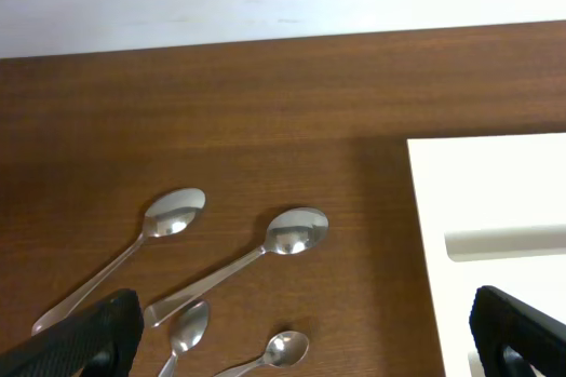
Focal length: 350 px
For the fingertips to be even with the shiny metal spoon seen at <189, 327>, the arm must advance 0.147 meters.
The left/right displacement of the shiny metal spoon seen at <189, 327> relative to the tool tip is 0.104 meters left.
